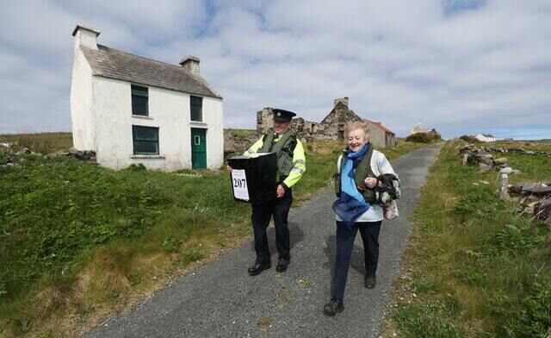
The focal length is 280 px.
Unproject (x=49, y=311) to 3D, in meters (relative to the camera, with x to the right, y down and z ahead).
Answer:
(-2.75, 1.73, 3.35)

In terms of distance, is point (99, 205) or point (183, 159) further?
point (183, 159)

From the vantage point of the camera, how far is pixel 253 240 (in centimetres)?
547

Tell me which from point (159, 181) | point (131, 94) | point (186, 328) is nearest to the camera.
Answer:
point (186, 328)

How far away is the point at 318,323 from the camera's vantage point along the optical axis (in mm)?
3018

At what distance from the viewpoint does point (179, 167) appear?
17.3m

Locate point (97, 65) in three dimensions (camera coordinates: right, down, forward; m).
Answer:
(-9.30, -5.38, 14.42)

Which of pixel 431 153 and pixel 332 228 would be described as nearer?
pixel 332 228

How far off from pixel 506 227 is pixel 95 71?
55.7 ft

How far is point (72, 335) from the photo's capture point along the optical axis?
10.0 feet

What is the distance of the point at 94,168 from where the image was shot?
35.7 ft

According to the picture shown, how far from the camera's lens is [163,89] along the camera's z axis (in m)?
16.6

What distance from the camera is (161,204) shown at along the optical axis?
712cm

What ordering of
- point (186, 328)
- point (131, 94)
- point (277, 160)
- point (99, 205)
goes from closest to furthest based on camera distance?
1. point (186, 328)
2. point (277, 160)
3. point (99, 205)
4. point (131, 94)

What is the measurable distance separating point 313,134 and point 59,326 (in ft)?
112

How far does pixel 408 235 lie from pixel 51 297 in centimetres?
593

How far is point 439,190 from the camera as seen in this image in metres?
9.44

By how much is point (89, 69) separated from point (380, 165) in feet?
52.6

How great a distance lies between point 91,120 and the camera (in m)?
14.1

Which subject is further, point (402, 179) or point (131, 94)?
point (131, 94)

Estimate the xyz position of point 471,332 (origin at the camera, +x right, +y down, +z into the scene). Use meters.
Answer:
(1.95, 1.62, 2.74)

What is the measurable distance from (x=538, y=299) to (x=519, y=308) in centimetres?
20

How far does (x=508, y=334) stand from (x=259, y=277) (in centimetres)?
282
